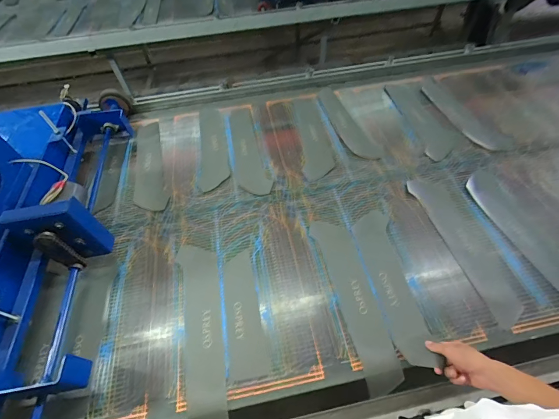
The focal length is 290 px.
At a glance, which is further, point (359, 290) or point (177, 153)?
point (177, 153)

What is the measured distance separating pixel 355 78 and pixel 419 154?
0.65m

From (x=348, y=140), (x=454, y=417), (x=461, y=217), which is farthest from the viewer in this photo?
(x=348, y=140)

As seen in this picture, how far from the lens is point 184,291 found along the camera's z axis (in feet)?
2.53

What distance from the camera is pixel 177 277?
791mm

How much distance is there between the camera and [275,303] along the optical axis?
75.7 centimetres

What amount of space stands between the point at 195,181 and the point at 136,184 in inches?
7.98

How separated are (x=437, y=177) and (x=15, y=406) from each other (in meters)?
1.33

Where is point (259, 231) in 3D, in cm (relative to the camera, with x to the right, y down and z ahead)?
(-6.2, 6.6, 88.6)

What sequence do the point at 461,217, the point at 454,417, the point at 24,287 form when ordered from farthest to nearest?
the point at 461,217
the point at 24,287
the point at 454,417

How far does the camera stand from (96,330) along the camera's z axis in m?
0.73

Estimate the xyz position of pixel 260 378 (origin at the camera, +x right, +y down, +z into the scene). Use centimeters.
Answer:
(-4.1, 37.4, 65.0)

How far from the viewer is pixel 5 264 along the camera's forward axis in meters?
0.68

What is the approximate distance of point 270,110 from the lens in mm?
1215

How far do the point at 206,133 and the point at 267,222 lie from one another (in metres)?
0.49

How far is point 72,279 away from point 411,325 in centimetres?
86.6

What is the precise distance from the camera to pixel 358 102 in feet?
4.40

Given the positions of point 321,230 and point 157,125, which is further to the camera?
point 157,125

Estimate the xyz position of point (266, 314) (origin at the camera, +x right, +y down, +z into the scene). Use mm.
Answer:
(-34, 266, 742)

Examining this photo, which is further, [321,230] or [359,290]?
[321,230]

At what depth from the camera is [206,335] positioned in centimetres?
71.3

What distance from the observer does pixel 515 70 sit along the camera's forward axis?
1.80 metres

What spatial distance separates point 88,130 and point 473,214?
4.526 feet
